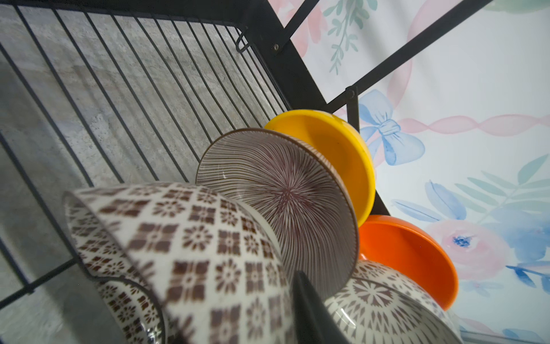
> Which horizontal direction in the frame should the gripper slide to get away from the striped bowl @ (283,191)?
Left.
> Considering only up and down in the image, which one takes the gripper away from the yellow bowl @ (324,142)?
Down.
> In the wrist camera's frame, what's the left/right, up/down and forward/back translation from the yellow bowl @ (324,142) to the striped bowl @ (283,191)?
3.0 cm to the left, 3.5 cm down and 1.1 cm forward.
